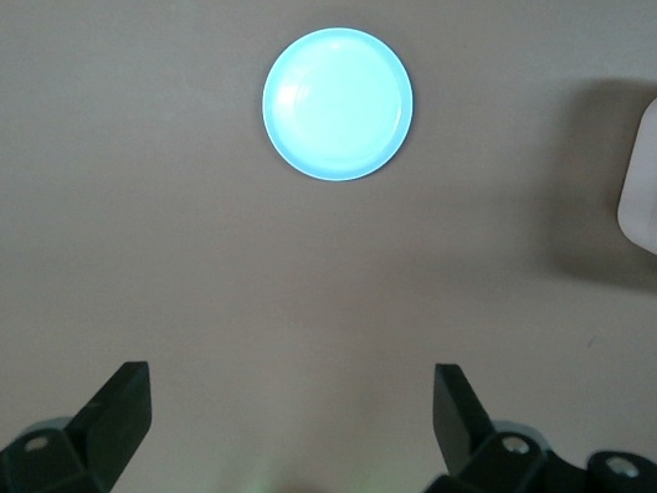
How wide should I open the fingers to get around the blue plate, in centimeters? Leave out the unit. 18.3
